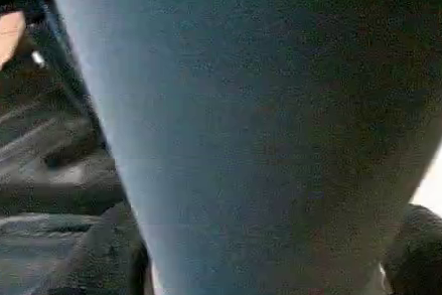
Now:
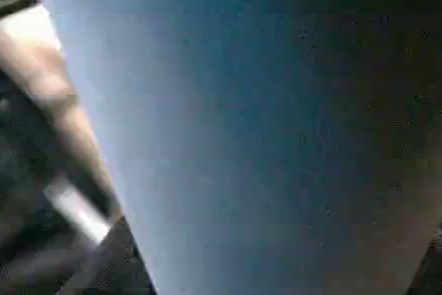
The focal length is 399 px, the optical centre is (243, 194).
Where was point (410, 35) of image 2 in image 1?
on the gripper
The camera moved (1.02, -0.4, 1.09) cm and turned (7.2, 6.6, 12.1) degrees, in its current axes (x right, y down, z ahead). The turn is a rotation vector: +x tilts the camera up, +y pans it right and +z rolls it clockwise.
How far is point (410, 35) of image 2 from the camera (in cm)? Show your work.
Match in image 1: it moves with the camera, so can't triangulate
Depth by eye ≈ 3.6 cm
